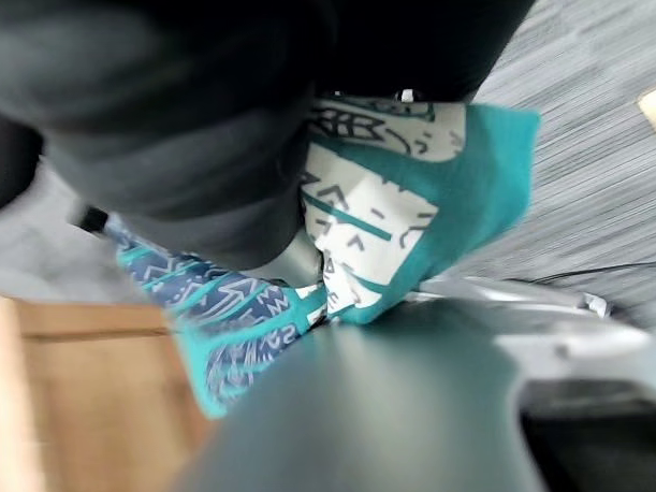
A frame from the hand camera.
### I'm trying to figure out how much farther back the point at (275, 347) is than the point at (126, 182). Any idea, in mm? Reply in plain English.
58 mm behind.

